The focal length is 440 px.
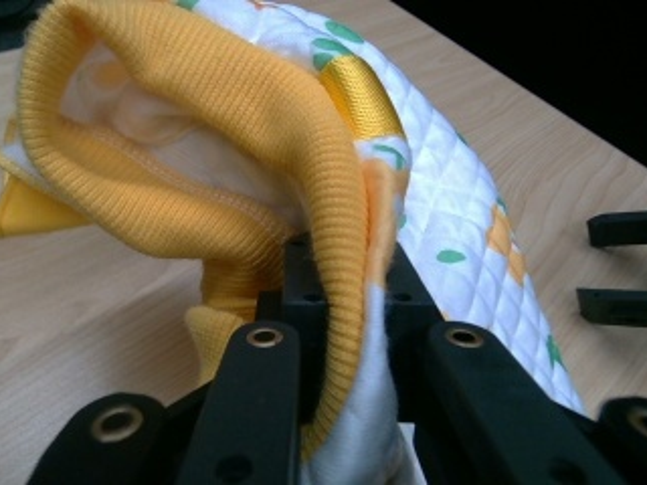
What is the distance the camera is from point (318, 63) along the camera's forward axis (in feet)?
0.346

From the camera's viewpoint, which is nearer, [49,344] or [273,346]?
[273,346]

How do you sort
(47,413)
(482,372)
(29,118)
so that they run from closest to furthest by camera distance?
(482,372)
(29,118)
(47,413)

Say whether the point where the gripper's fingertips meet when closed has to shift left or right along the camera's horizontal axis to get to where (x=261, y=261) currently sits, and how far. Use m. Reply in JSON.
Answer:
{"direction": "left", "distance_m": 0.018}

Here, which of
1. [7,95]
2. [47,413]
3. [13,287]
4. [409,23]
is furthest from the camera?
[409,23]

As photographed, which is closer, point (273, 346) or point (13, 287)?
point (273, 346)

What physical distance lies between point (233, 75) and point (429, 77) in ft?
1.174

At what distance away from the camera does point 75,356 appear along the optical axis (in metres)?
0.202

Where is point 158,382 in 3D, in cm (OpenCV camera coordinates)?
(-7.8, 6.7, 20.3)

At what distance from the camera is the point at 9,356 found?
195mm

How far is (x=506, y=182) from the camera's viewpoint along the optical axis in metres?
0.342

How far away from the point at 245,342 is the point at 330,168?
0.125 ft

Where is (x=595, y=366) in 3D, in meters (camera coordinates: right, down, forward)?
(0.155, 0.071, 0.260)

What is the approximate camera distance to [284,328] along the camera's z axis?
7.4 cm

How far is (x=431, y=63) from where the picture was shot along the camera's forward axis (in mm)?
427

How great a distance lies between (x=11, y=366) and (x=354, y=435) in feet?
0.622

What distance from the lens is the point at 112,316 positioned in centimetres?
21.7

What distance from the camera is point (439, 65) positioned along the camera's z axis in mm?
427

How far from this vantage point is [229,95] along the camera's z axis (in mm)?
93

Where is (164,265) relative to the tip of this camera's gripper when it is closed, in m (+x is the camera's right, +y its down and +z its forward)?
(-0.091, 0.005, 0.126)

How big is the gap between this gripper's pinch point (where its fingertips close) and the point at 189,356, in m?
0.130

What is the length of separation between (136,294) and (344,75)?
17.5cm

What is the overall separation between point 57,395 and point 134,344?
39mm

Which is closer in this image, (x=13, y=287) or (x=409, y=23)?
(x=13, y=287)

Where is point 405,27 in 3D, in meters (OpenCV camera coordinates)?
(0.085, -0.224, 0.461)

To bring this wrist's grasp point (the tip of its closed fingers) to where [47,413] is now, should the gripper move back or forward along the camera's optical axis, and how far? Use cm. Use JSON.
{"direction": "forward", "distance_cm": 7.2}
